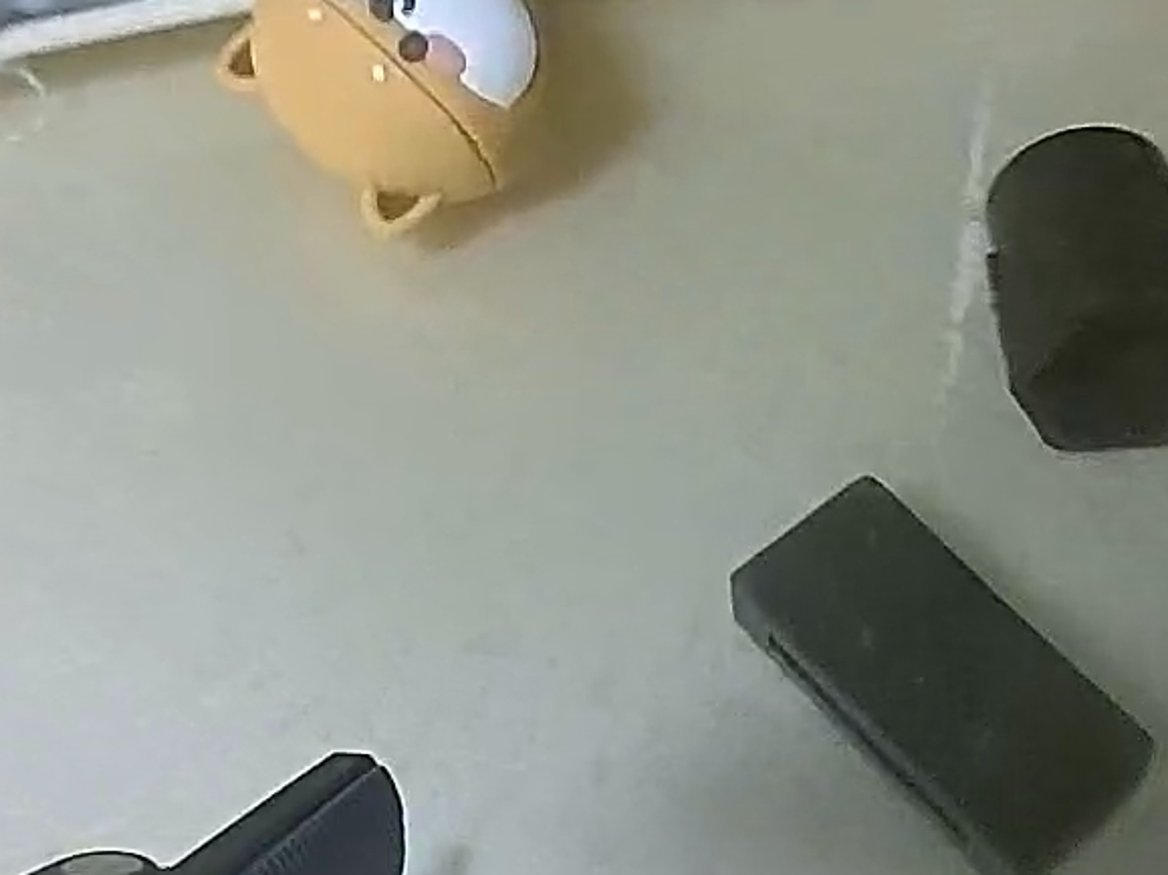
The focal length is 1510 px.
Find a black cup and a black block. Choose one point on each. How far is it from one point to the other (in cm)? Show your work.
Black cup: pixel (1114, 287), depth: about 24.8 cm
Black block: pixel (939, 680), depth: about 23.0 cm
Offset in the image plane: about 7.0 cm
Depth offset = 24.8 - 23.0 = 1.8 cm
Straight-line distance = sqrt(offset in the image plane^2 + depth offset^2) = sqrt(7.0^2 + 1.8^2) = 7.2 cm
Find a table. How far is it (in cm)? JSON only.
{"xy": [111, 509], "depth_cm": 25.8}
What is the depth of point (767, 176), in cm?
30.9
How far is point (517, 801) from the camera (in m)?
0.23
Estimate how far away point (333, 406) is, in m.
0.27
